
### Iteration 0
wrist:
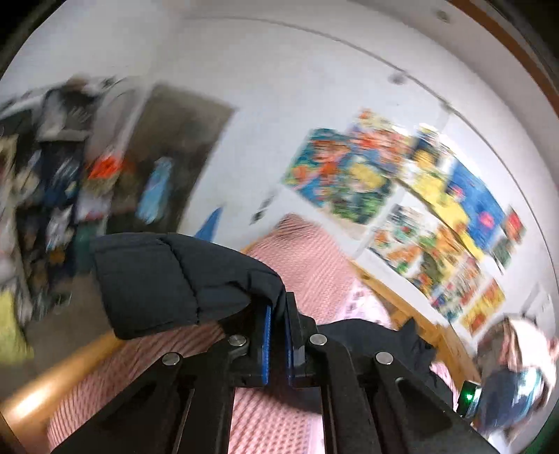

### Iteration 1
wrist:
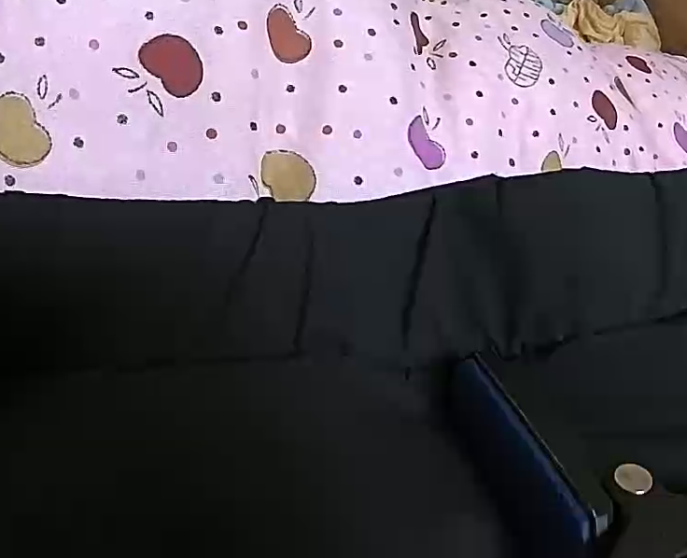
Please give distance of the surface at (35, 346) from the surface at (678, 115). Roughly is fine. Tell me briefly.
It's about 304 mm.

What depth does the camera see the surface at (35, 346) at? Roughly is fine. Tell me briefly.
113 mm, roughly.

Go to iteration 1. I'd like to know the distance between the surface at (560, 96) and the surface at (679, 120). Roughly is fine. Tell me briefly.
They're about 100 mm apart.

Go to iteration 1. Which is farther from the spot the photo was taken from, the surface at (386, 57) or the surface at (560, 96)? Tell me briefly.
The surface at (560, 96) is farther.

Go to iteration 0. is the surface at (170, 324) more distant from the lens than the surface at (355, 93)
No.

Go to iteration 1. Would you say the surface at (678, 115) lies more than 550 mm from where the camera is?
No.

